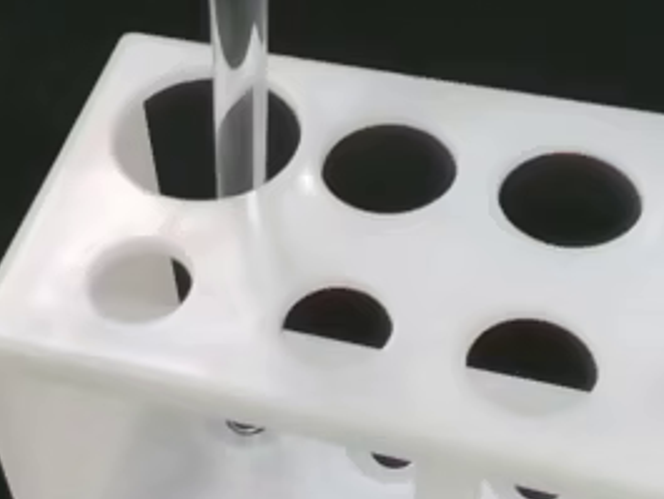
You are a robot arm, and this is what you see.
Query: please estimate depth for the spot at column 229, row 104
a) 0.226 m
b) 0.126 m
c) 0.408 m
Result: a
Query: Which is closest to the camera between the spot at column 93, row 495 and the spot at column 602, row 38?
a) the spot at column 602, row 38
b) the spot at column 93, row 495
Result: b
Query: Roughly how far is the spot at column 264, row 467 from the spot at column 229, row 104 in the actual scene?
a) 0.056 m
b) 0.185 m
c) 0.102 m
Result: c
